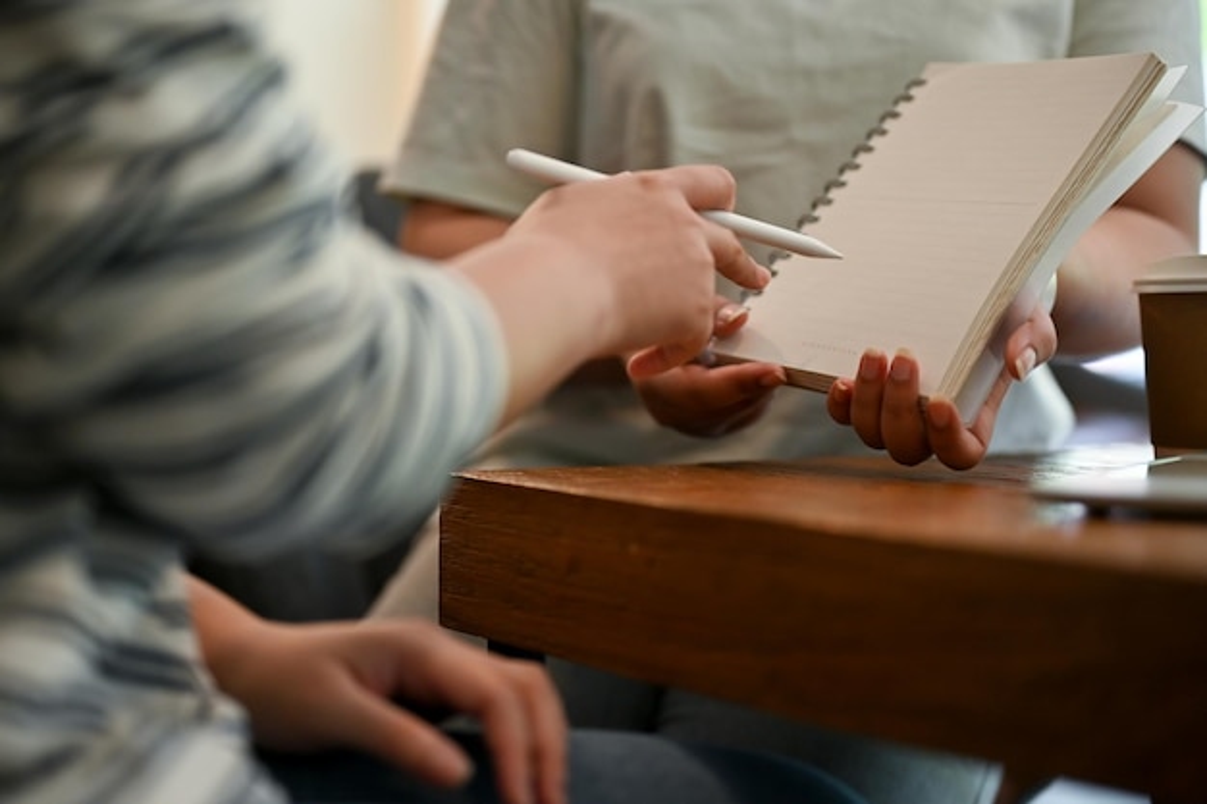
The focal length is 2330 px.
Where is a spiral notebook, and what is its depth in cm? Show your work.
Location: (961, 216)
Endpoints: (718, 359), (1157, 58)
Size in pixels = √((1157 − 718)² + (359 − 58)²) = 532 px
Real size ≈ 23.7 cm
Depth = focal length × real size / size in pixels = 2330 × 23.7 / 532 = 103.8 cm
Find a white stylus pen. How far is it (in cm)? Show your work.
Location: (720, 218)
Endpoints: (508, 153), (839, 257)
Size in pixels = √((839 − 508)² + (257 − 153)²) = 347 px
Real size ≈ 14.1 cm
Depth = focal length × real size / size in pixels = 2330 × 14.1 / 347 = 94.7 cm
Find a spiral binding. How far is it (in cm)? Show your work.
Location: (851, 164)
Endpoints: (751, 294), (920, 78)
Size in pixels = √((920 − 751)² + (294 − 78)²) = 274 px
Real size ≈ 13.4 cm
Depth = focal length × real size / size in pixels = 2330 × 13.4 / 274 = 113.9 cm
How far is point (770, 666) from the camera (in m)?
0.79
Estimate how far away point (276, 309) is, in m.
0.68
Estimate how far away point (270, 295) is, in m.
0.68
